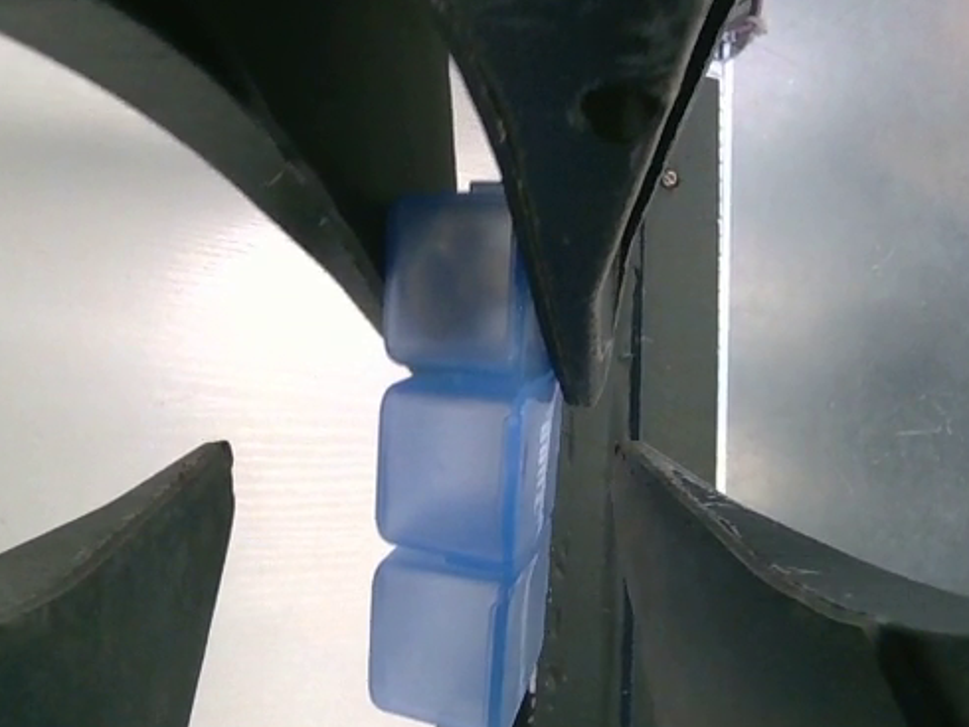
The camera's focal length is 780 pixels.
**Question:** Give the depth of the blue pill organiser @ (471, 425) relative to the camera. Use inches. Return JSON.
**Answer:** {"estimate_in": 4.5}

**Question:** Where is the blue pill organiser left-right relative to the gripper fingers, and how far? Use inches. Return JSON. Positive means right.
**Answer:** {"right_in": 0.3}

